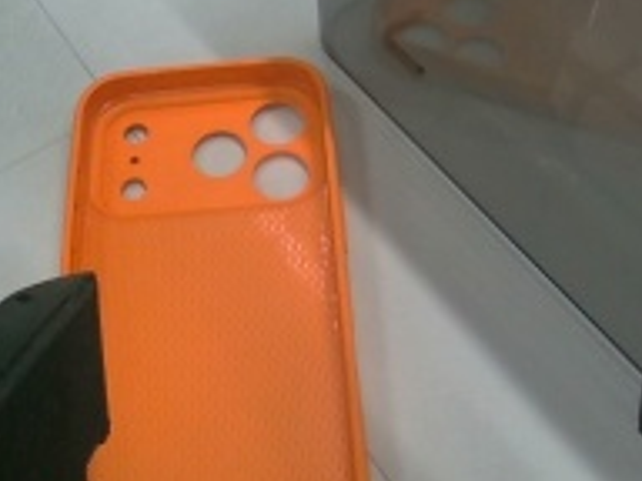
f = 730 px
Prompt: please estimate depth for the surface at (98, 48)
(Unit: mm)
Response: 245

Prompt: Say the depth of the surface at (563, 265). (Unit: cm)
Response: 18.6

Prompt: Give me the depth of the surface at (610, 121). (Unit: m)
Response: 0.143

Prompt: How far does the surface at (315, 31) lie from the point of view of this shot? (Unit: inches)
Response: 9.7

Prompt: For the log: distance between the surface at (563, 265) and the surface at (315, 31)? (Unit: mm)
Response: 115

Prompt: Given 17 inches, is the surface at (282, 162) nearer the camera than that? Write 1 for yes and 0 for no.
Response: 1

